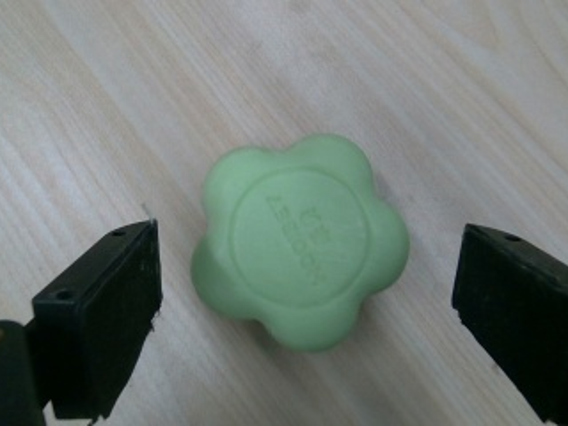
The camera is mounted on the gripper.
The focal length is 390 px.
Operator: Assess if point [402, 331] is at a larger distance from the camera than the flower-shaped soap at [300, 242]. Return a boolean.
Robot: True
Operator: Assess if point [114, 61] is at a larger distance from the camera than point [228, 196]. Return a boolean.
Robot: True
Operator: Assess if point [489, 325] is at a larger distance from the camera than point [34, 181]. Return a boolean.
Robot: False
